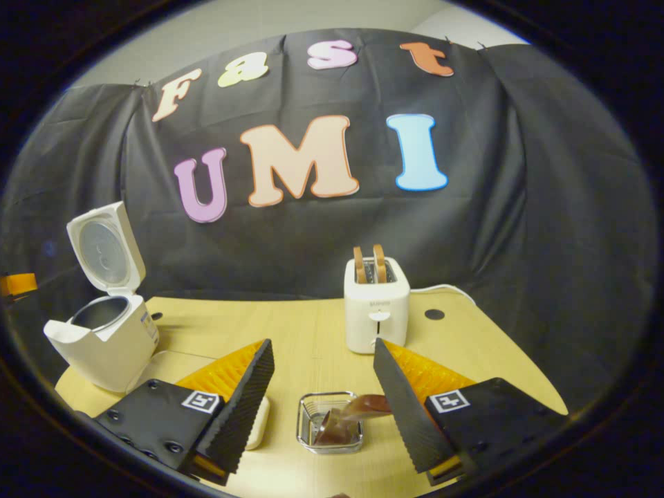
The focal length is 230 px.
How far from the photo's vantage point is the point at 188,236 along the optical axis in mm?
727

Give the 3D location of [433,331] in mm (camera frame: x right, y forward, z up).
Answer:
(233, 437, -213)

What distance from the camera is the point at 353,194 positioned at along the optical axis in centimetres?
66.2

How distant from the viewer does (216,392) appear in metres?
0.071

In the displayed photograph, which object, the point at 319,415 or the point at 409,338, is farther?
the point at 409,338

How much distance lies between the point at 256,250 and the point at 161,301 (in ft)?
1.521

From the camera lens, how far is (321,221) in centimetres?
68.9

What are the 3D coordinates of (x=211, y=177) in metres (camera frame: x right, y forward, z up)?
(-0.430, 0.672, 0.294)

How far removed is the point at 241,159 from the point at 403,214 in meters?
0.568

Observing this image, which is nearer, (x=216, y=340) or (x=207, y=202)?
(x=216, y=340)

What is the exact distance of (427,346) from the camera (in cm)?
39.0

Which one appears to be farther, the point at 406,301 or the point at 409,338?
the point at 409,338

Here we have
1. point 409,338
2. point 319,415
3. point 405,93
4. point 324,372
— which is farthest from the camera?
point 405,93

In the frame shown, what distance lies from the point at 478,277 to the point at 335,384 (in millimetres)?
616

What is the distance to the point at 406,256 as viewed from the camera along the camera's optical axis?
2.181 ft

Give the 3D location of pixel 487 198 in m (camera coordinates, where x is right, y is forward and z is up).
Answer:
(0.526, 0.595, 0.195)

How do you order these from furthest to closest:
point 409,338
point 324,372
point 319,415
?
point 409,338, point 324,372, point 319,415

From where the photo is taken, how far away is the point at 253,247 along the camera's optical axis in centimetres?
72.5

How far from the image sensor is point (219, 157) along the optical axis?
65.0 centimetres

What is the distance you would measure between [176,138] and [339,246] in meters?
0.842

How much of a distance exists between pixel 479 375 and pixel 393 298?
0.252m

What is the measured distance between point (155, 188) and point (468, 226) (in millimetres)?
1199

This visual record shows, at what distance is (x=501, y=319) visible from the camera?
645mm
